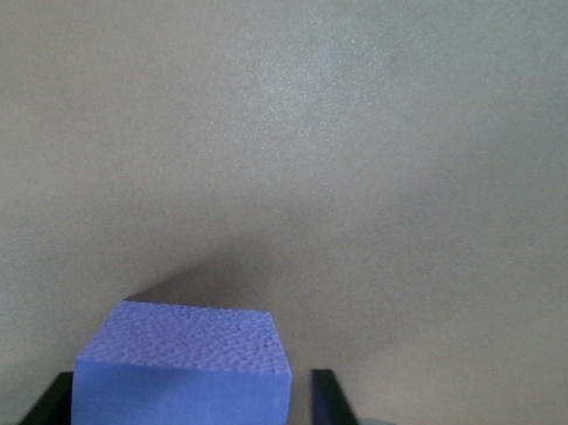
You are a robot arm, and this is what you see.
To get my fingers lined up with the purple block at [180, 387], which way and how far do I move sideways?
left: 0.2 centimeters
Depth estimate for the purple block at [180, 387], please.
12.4 centimeters
